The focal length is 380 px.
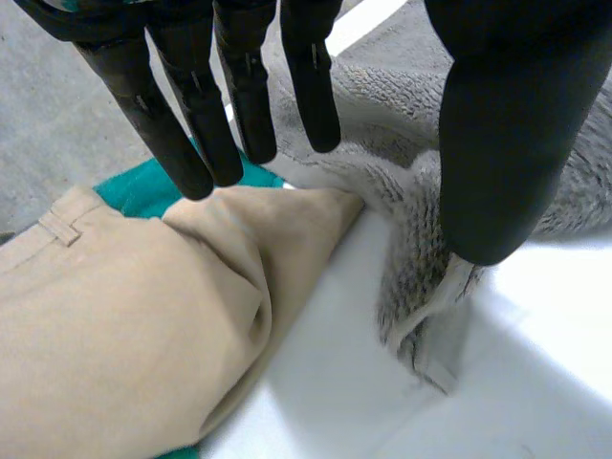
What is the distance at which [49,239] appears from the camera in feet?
1.04

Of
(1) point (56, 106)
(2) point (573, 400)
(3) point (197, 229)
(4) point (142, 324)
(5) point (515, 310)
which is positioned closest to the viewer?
(2) point (573, 400)

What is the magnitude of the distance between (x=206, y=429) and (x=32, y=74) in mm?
534

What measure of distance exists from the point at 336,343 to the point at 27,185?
0.56 meters

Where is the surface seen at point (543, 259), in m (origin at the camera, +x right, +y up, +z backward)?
(0.086, -0.010, -0.136)

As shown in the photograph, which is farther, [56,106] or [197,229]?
[56,106]

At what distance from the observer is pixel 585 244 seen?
13.3 cm

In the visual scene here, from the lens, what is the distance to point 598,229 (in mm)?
135

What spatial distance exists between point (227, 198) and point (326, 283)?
0.08m

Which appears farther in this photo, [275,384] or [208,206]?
[208,206]

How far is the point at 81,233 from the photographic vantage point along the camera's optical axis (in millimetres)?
315

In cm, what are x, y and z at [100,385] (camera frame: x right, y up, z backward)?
(-7.6, -5.7, -13.8)

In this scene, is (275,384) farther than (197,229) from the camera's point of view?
No

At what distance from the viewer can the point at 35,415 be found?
13.4cm

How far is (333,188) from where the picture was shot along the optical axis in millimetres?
207

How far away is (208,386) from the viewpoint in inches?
5.24

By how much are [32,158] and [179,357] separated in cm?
51.3

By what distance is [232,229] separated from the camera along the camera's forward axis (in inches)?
7.77

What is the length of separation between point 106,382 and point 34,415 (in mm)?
26

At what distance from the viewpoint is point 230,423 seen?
0.14m

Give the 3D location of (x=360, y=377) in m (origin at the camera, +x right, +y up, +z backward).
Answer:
(0.020, -0.052, -0.135)

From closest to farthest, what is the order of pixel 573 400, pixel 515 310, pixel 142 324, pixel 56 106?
pixel 573 400
pixel 515 310
pixel 142 324
pixel 56 106

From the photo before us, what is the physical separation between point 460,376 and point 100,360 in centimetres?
13.3
